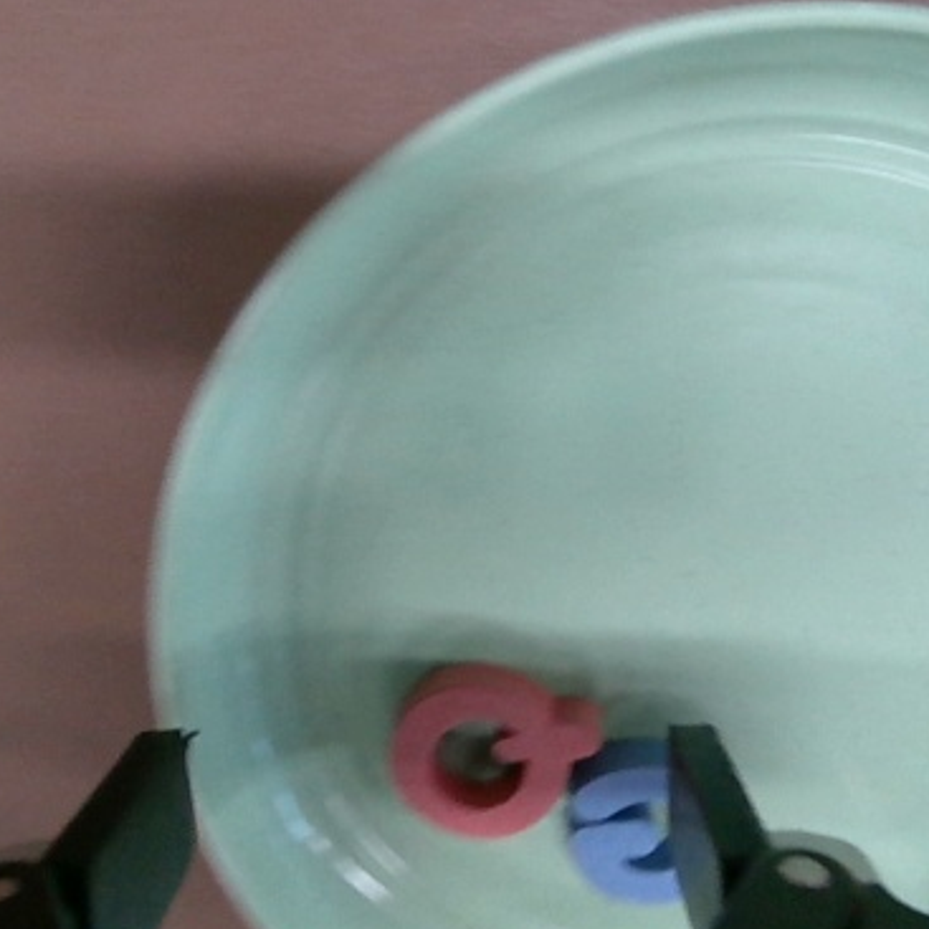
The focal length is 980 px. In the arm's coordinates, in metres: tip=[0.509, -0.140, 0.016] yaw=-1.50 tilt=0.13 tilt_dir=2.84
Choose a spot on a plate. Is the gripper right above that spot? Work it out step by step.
Plate: pixel (798, 378)
Where the gripper would land: (432, 725)
Offset right in the picture ≈ 0.062 m
Offset up in the picture ≈ 0.062 m
Picture right, in the arm's axes = (cos(yaw), sin(yaw)) = (cos(-1.50), sin(-1.50)) = (0.071, -0.997)
Picture up, in the arm's axes = (-sin(yaw), cos(yaw)) = (0.997, 0.071)
Move = offset right × picture right + offset up × picture up = 0.062 × (0.071, -0.997) + 0.062 × (0.997, 0.071) = (0.066, -0.057) m
Target = tip + move = (0.509, -0.140) + (0.066, -0.057) = (0.575, -0.197) m
Distance to move = √(0.066² + (-0.057)²) = 0.087 m
Lined up (within 0.02 m)? 0.087 ≥ 0.02, so no
